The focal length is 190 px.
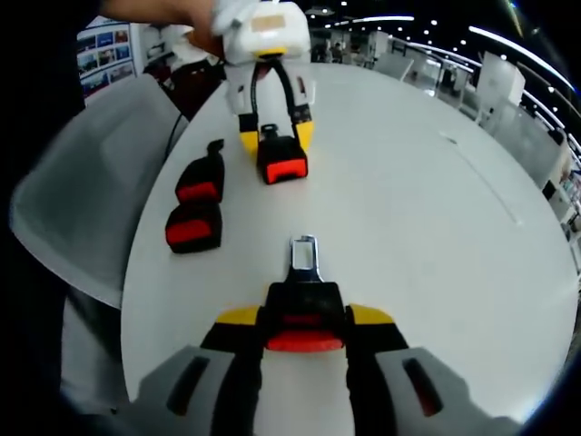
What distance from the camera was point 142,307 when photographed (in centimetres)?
12.2

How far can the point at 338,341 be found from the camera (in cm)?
9.8

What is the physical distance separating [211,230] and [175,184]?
0.135 m

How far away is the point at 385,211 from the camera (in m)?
0.189

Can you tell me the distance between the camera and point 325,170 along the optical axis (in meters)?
0.230

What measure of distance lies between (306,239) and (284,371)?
11.0cm

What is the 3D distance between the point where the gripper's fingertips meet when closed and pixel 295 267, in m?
0.035

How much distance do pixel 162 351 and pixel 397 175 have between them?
0.322 meters

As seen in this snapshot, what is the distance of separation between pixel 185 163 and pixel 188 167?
76 millimetres

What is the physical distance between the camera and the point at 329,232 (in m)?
0.173

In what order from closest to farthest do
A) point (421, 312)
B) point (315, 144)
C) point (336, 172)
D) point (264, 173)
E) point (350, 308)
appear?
point (350, 308) → point (421, 312) → point (264, 173) → point (336, 172) → point (315, 144)

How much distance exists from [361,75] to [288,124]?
2.993 ft

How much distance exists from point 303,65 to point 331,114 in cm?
20.9

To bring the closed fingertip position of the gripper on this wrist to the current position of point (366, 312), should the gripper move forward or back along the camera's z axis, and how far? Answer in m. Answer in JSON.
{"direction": "back", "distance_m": 0.033}

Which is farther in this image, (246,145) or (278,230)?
(246,145)

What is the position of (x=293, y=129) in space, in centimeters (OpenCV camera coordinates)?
(-0.5, -11.1, 21.2)

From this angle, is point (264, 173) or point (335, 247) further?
point (264, 173)

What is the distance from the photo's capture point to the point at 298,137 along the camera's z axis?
0.703 ft

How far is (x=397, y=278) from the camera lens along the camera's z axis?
0.143 metres

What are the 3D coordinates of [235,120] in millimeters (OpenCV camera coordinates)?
(-130, -212, 346)

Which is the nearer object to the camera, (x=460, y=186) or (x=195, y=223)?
(x=195, y=223)

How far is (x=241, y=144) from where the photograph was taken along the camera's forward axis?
10.86 inches

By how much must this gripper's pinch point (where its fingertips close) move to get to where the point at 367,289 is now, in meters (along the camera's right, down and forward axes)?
(0.051, -0.008, 0.014)

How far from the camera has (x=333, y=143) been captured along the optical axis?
27.1 cm

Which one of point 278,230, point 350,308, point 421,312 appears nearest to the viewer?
point 350,308

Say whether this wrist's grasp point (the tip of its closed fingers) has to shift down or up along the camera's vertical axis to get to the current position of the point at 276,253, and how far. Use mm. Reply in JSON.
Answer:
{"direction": "up", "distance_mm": 35}

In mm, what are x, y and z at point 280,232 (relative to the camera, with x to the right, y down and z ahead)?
(-16, 10, 174)
